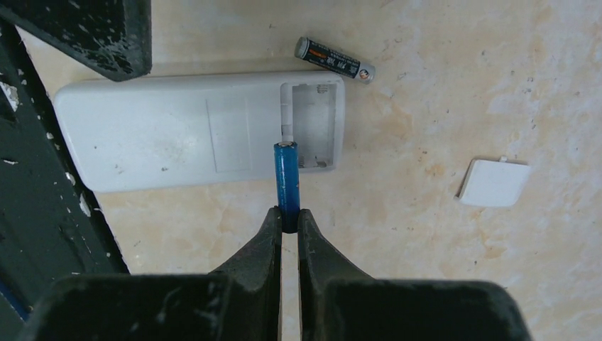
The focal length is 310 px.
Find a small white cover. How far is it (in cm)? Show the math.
Pixel: (493, 182)
Endpoints: (483, 206), (505, 156)
Span in pixels = sqrt((505 - 483)**2 + (206 - 156)**2) = 55 px
True span ~ 3.8 cm
Distance from the camera = focal length * true span / span in pixels = 310 * 3.8 / 55 = 21.4 cm
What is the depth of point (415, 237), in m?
0.23
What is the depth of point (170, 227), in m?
0.19
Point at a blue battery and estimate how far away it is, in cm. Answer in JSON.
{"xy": [287, 170], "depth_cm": 13.0}
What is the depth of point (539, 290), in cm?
30.0
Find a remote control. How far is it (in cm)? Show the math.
Pixel: (178, 135)
Endpoints: (65, 138), (343, 123)
Span in pixels = sqrt((343 - 65)**2 + (138 - 123)**2) = 278 px
True span ~ 13.2 cm
Distance from the camera = focal length * true span / span in pixels = 310 * 13.2 / 278 = 14.7 cm
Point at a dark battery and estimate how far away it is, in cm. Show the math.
Pixel: (334, 60)
Endpoints: (296, 45), (374, 76)
Span in pixels = sqrt((374 - 296)**2 + (76 - 45)**2) = 84 px
True span ~ 4.3 cm
Distance from the camera = focal length * true span / span in pixels = 310 * 4.3 / 84 = 15.9 cm
